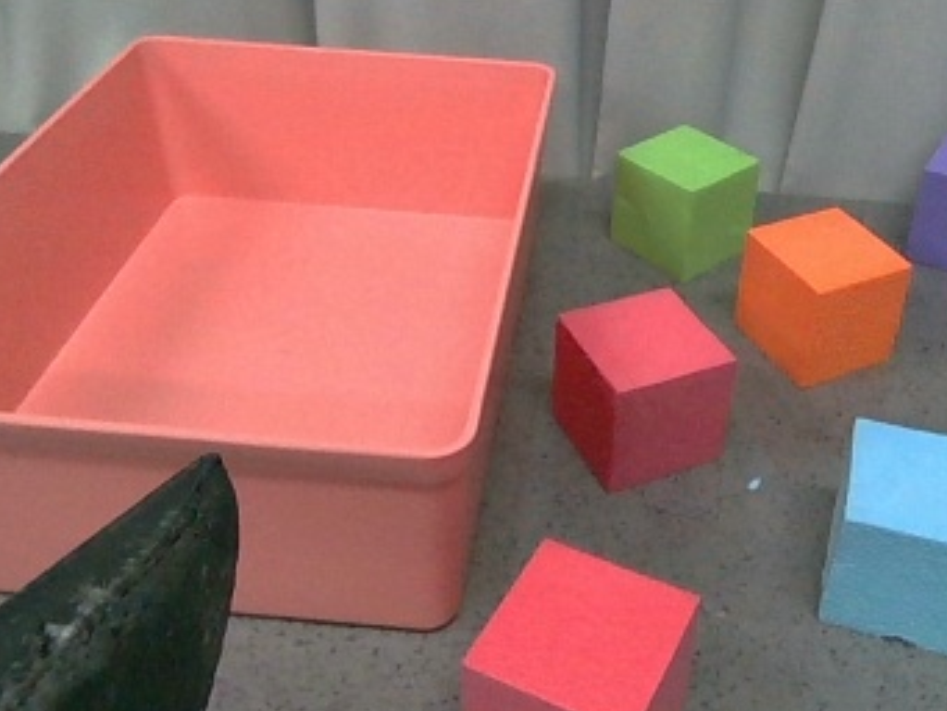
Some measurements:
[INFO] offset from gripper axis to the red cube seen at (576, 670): Left 14 millimetres, down 205 millimetres.
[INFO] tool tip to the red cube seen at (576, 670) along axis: 160 millimetres.
